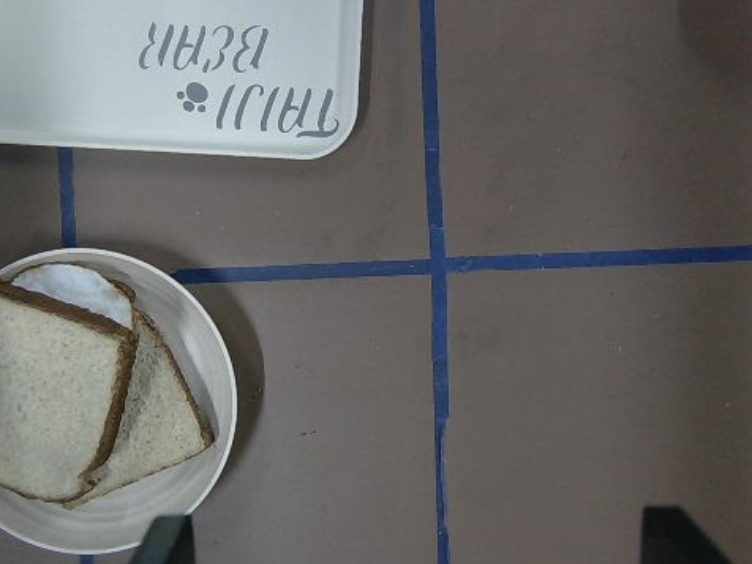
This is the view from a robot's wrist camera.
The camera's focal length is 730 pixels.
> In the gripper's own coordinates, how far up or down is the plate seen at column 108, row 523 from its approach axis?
15.2 centimeters down
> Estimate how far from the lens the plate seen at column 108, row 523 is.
about 48.9 centimeters
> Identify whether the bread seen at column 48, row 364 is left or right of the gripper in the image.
left
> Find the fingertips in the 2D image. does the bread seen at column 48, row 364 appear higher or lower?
higher
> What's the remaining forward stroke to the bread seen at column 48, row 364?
about 29.2 centimeters
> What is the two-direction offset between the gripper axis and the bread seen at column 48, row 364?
20.5 centimeters to the left, 3.8 centimeters down
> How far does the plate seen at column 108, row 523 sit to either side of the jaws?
17.9 centimeters to the left
